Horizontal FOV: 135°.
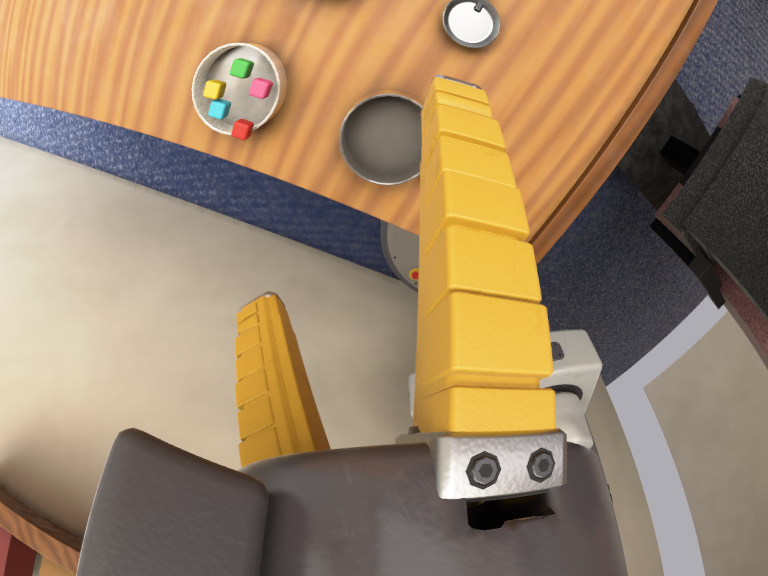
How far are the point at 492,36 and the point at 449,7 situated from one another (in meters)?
0.05

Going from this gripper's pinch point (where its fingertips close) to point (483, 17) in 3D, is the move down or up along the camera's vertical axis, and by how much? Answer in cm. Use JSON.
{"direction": "up", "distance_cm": 24.6}

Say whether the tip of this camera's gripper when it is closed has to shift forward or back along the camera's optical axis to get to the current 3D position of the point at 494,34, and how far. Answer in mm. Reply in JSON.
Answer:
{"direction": "forward", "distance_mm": 90}

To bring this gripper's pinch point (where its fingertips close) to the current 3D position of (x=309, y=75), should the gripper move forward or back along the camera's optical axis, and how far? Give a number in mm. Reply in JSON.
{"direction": "forward", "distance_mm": 130}

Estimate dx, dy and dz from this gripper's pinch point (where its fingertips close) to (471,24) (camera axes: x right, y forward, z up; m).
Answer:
(0.075, 0.089, 0.238)

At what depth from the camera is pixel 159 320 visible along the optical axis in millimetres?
748

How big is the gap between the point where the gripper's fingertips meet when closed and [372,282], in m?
1.17

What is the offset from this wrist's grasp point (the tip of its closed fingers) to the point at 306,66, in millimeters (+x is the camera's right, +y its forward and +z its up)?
(-84, 123, 208)

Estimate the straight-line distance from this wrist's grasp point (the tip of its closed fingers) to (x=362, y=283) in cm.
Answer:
113.9

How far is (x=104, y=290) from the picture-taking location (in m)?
0.70

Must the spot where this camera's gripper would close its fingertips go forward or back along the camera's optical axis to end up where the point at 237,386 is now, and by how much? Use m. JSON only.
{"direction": "back", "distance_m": 0.036}

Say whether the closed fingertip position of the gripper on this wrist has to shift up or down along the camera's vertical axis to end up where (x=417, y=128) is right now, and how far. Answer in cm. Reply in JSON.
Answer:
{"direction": "up", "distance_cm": 15.4}

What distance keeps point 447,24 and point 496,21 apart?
0.05 m

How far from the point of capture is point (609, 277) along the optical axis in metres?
1.40

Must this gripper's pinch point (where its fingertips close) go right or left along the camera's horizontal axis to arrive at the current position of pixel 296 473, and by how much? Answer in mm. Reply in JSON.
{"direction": "left", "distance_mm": 19}

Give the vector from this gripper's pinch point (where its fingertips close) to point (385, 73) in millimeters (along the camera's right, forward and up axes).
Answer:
(-6, 131, 200)

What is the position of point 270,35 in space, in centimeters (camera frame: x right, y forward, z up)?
(-11.1, 23.9, 24.7)

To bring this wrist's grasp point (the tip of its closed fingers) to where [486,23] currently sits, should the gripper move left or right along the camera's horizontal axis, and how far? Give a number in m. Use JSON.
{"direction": "right", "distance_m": 0.090}

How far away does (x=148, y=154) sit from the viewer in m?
0.97

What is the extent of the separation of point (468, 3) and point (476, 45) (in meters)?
0.04
